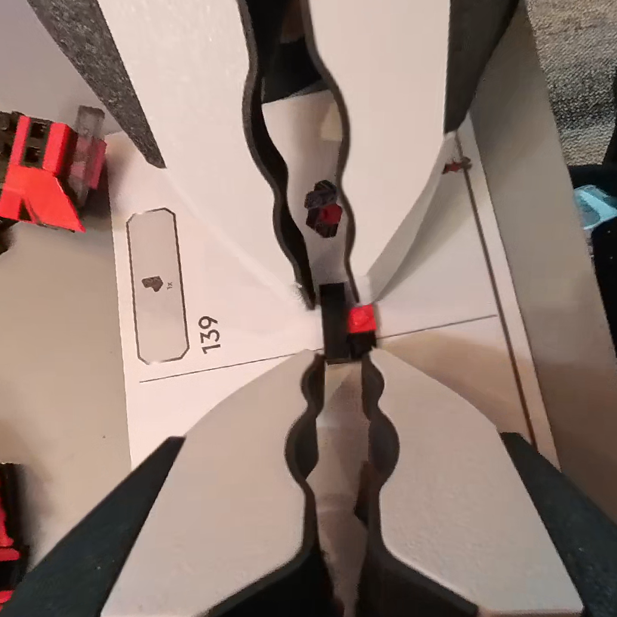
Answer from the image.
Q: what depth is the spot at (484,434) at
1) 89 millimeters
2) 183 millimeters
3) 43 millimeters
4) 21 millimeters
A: 1
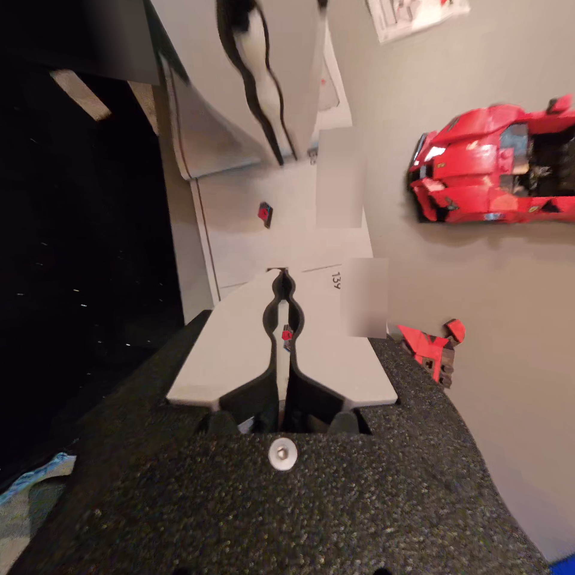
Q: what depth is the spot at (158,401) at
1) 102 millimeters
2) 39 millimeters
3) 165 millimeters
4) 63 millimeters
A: 4
